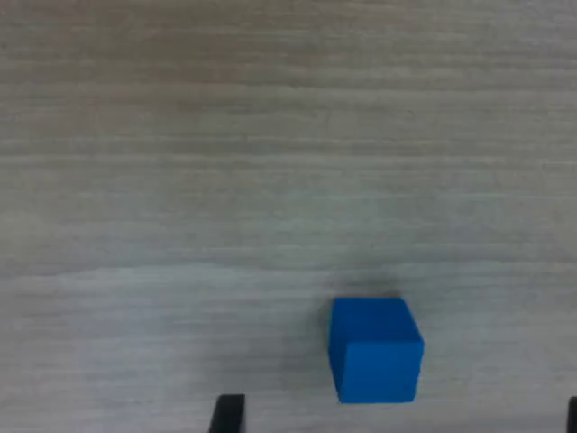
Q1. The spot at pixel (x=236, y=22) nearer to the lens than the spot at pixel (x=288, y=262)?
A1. Yes

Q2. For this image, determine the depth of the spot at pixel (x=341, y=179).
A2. 17.5 centimetres

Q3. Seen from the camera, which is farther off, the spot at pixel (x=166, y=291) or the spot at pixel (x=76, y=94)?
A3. The spot at pixel (x=166, y=291)

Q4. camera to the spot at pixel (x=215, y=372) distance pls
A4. 20.4 centimetres

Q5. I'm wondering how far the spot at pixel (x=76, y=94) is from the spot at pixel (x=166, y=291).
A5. 7.0 centimetres

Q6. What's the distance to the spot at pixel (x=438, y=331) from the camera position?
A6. 20.6 centimetres

